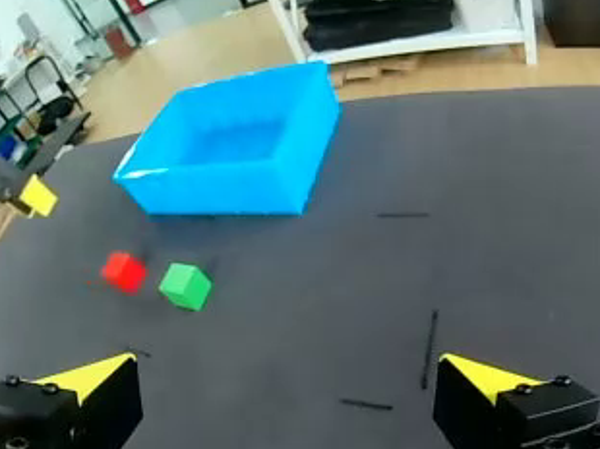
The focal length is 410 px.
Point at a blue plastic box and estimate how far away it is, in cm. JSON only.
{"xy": [235, 146], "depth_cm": 51.2}
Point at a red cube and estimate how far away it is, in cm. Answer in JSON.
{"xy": [122, 271], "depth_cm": 39.8}
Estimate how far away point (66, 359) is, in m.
0.381
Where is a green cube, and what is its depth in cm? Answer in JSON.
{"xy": [188, 287], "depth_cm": 34.9}
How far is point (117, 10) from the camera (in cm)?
363.8
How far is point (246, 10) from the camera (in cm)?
334.5
